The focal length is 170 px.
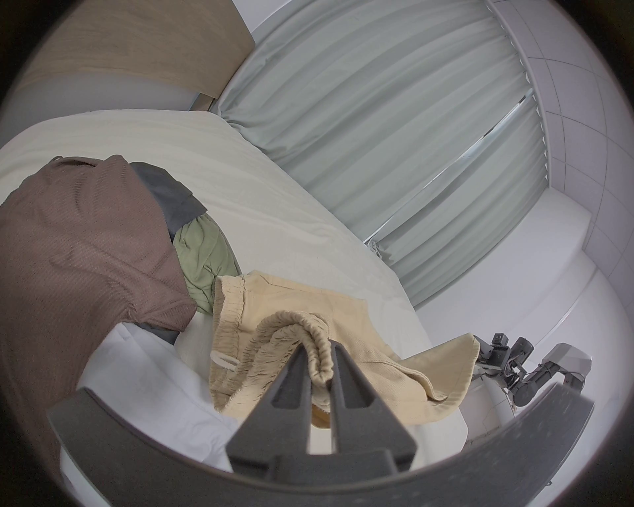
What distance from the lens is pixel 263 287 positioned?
238 millimetres

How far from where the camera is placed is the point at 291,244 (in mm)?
458

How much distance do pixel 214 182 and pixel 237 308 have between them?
33.7 centimetres

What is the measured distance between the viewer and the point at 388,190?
3.766 feet

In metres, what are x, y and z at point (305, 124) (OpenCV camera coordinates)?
(-0.065, -0.750, 0.850)

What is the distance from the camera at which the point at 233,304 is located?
17.3 cm

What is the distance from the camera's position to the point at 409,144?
0.939m

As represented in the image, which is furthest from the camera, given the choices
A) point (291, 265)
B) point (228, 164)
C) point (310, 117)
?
point (310, 117)

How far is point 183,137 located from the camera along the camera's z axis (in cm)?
36.2

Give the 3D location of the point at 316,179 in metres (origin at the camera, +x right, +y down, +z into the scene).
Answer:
(-0.005, -0.499, 1.089)

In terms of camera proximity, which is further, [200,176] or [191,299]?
[200,176]

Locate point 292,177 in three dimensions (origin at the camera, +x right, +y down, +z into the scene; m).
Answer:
(-0.162, -0.496, 1.058)

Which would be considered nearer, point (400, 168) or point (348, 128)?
point (348, 128)

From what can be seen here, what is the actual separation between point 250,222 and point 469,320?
2394 millimetres

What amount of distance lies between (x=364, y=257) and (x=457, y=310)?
1.643m

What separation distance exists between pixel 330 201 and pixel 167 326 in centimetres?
117.4

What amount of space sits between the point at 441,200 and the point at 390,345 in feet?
4.135

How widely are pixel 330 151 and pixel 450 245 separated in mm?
1479

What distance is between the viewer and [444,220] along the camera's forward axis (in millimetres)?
1285

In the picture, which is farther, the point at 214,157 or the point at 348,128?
the point at 348,128

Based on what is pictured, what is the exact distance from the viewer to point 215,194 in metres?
0.335

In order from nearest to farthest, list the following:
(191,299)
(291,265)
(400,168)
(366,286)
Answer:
(191,299)
(291,265)
(366,286)
(400,168)

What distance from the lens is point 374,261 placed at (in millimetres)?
1220
